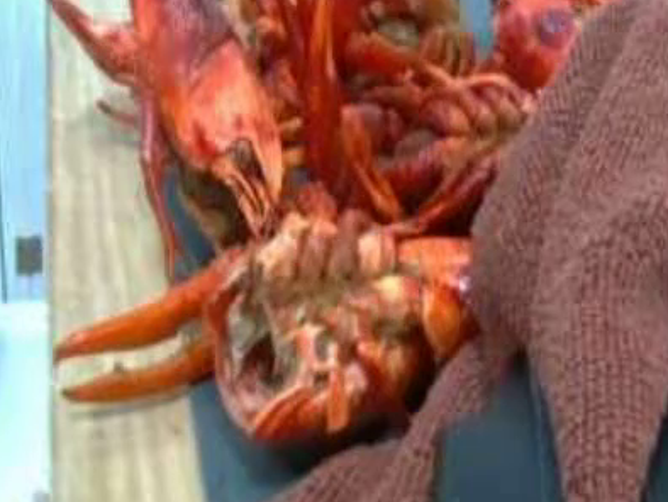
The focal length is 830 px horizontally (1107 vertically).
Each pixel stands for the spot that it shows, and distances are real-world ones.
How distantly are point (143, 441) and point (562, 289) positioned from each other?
0.265 feet

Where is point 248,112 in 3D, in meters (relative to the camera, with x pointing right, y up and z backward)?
(-0.017, 0.022, -0.191)

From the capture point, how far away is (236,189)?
0.607 feet

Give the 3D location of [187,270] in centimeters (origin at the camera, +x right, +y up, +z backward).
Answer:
(-3.1, -0.4, -19.5)

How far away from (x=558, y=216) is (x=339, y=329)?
49 millimetres

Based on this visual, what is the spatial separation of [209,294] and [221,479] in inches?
1.20

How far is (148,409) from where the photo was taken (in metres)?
0.161

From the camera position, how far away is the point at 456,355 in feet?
0.465

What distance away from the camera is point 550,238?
0.124 metres

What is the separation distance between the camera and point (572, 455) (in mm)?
99

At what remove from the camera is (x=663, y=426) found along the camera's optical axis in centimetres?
10.4

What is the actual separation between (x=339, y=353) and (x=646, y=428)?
67mm

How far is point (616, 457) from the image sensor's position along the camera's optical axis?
97 mm

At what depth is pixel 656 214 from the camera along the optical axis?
11.5 cm

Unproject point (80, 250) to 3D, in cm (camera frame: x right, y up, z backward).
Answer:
(-5.4, -0.1, -19.6)

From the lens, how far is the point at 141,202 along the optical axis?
0.211 meters

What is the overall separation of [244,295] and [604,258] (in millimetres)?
76

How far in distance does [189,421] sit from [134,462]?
0.037 feet
